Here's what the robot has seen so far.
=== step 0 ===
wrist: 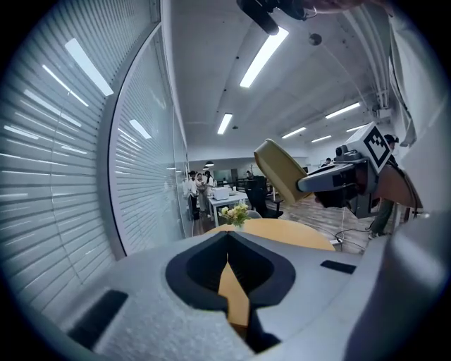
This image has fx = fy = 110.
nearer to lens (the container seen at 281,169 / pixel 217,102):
the container seen at 281,169
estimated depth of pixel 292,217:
2.63m
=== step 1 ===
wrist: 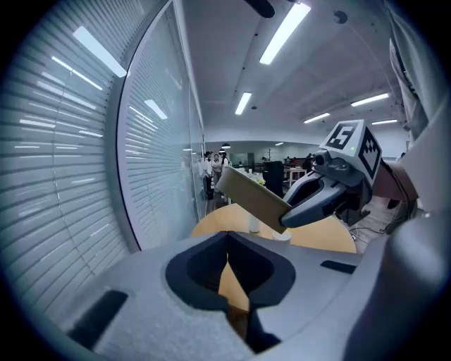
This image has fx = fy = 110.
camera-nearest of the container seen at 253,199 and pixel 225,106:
the container seen at 253,199
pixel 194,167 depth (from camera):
1.55m
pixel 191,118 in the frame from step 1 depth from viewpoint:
1.46m
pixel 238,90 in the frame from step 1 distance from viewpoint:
3.13m
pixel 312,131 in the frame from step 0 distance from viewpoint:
5.21m
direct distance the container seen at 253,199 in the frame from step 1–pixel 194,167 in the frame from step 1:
1.49m
